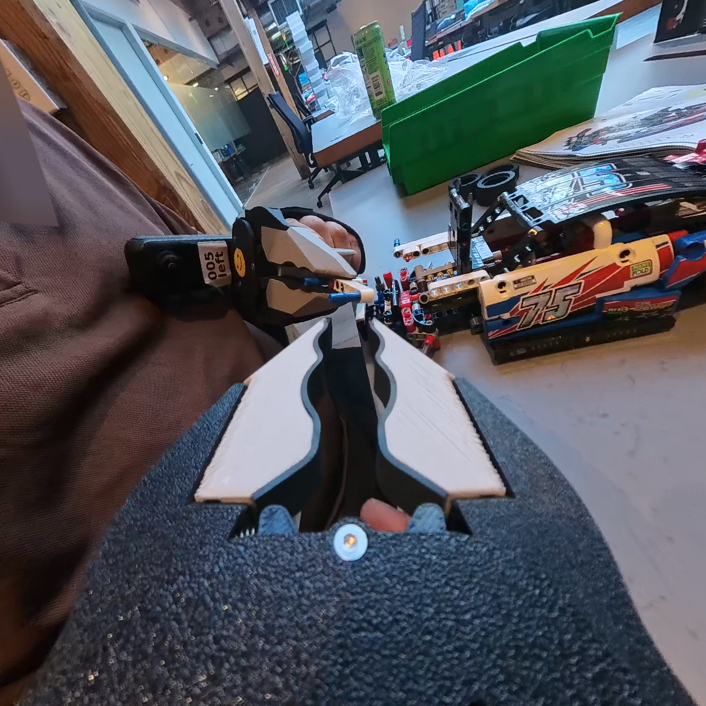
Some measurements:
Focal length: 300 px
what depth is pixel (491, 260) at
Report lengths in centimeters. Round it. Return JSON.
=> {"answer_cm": 20}
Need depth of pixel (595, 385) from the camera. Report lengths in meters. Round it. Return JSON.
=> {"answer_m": 0.17}
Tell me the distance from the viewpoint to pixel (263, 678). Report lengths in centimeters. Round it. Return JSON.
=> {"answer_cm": 4}
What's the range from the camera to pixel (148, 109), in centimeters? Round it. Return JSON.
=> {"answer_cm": 329}
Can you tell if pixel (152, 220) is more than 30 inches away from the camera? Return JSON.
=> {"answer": false}
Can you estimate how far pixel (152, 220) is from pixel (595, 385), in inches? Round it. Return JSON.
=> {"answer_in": 15}
